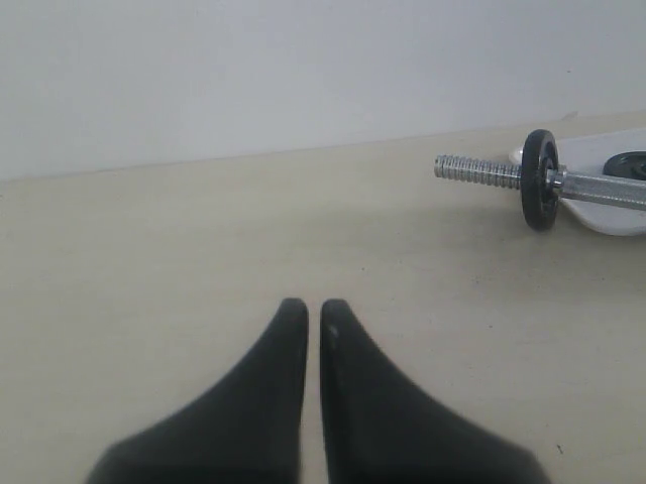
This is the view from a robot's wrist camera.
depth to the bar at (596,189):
42.9 centimetres
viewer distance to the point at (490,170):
47.7 centimetres
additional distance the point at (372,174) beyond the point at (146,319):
18.8 centimetres
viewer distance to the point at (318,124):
67.4 centimetres
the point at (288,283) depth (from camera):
43.5 centimetres
